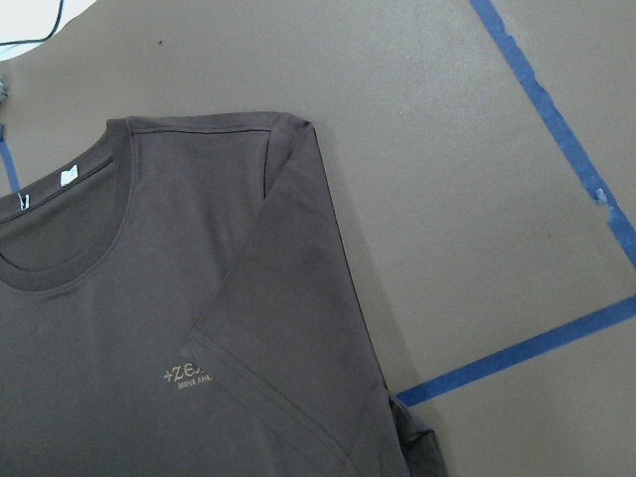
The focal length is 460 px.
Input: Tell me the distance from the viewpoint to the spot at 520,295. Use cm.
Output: 26.6
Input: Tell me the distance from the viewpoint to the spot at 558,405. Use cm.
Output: 25.3
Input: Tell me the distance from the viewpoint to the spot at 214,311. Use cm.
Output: 33.0
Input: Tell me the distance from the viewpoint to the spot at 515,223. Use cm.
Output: 27.1
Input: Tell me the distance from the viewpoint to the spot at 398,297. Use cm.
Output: 29.0
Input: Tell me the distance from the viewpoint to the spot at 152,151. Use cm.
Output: 36.6
